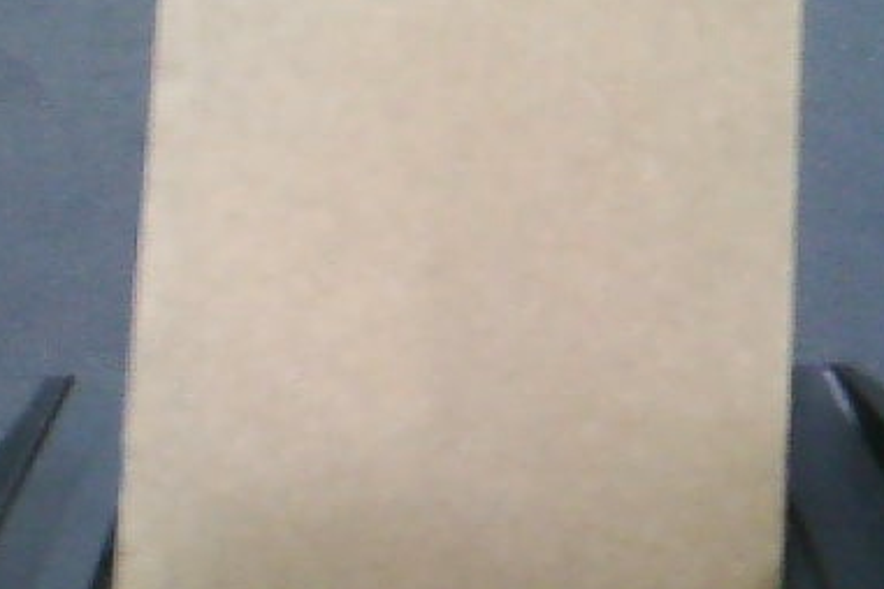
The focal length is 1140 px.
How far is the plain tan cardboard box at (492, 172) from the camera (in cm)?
8.8
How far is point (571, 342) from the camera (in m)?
0.09
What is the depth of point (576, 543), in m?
0.09
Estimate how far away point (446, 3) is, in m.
0.09
